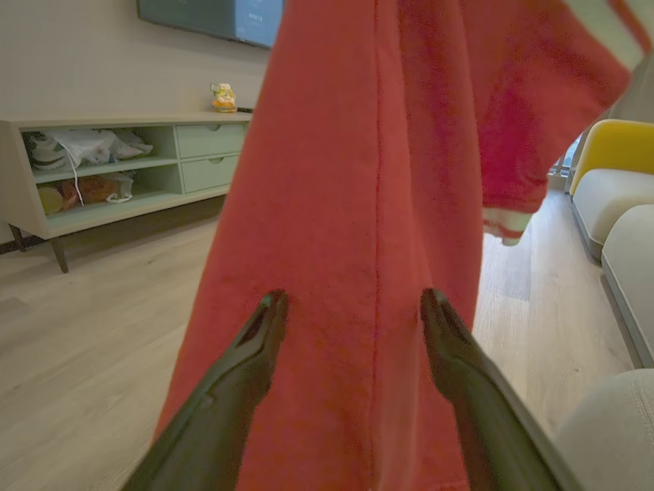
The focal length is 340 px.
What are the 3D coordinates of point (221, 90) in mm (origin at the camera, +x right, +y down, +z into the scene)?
(-571, -840, 1859)

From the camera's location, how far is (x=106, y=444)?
65.8cm

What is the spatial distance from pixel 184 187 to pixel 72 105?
54.5cm

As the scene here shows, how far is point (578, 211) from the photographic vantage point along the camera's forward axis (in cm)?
192.3

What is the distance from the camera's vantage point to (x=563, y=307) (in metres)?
1.147

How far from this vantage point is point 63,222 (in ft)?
4.031

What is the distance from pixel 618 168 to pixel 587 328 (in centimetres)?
178.7

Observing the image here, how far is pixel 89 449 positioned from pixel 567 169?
3.683 m

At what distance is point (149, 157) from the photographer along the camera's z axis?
150.1 centimetres

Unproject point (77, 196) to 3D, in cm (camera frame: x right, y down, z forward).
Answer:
(-96.8, -18.9, 136.0)

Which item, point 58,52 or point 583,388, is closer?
point 583,388

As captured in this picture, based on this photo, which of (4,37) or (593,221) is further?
(593,221)

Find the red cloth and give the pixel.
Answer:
[351, 205]

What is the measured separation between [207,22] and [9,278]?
1.525m

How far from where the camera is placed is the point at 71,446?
0.654 m

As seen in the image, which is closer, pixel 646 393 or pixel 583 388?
pixel 646 393

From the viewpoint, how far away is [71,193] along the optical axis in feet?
4.386

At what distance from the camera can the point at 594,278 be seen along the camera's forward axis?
135.5 cm

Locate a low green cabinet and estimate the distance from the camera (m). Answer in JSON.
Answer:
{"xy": [114, 170], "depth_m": 1.338}
